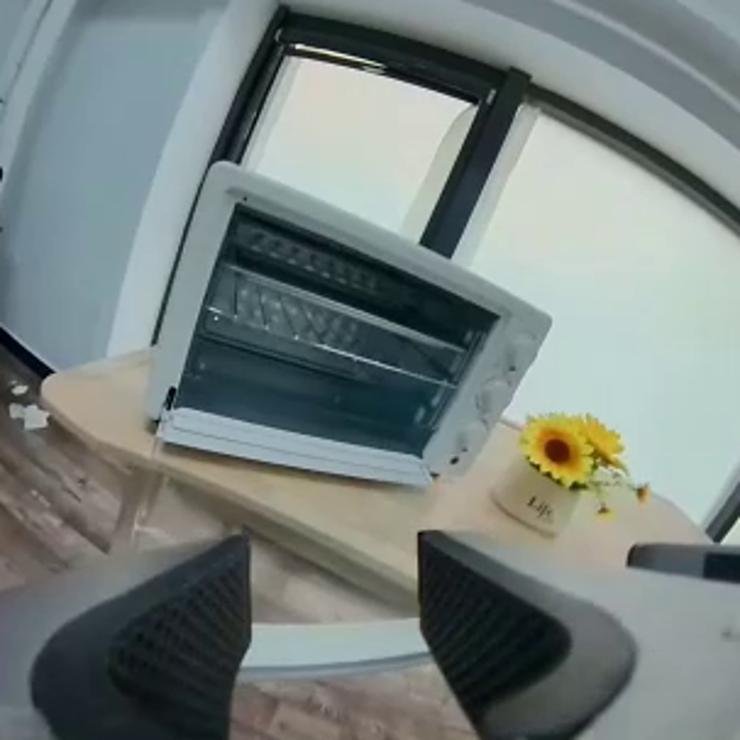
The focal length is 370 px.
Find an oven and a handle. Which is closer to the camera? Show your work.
Oven: pixel (345, 350), depth ~ 39.0 cm
Handle: pixel (333, 645), depth ~ 21.2 cm
Depths: 21.2 < 39.0
Answer: handle
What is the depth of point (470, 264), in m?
1.198
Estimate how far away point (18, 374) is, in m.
1.332
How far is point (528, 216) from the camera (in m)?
1.116
